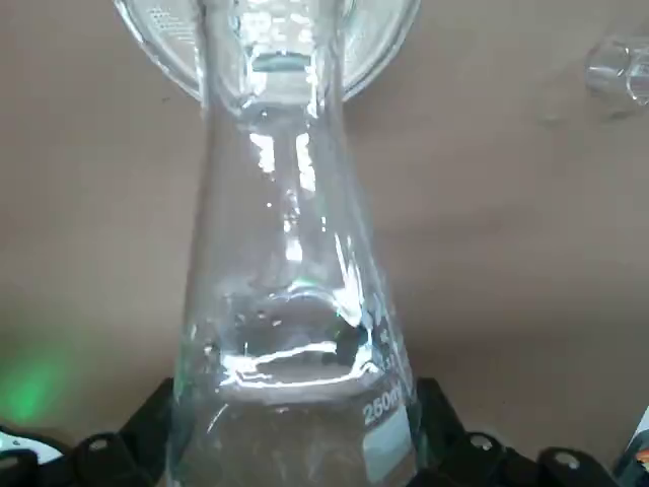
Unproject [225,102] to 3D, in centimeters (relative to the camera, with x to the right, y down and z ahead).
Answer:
(-7.3, -10.3, 28.4)

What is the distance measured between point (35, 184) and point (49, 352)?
0.23 metres

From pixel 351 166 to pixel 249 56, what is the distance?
16.6cm

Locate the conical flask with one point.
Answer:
(290, 304)

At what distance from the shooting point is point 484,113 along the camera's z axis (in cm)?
38.7

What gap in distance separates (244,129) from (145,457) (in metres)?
0.23

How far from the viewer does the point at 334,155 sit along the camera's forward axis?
343mm

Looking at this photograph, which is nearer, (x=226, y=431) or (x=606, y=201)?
(x=226, y=431)

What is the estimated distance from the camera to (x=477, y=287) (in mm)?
500

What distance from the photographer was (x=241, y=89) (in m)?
0.27

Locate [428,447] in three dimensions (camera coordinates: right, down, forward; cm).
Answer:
(3.1, 6.2, 11.9)

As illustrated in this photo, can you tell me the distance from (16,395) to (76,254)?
0.25 metres

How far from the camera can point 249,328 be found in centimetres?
28.0

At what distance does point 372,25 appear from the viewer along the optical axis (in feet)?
1.10

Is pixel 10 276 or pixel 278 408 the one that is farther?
pixel 10 276

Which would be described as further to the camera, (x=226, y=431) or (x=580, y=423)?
(x=580, y=423)

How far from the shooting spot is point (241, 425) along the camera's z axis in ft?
0.72

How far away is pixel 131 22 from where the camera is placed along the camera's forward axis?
0.31 m
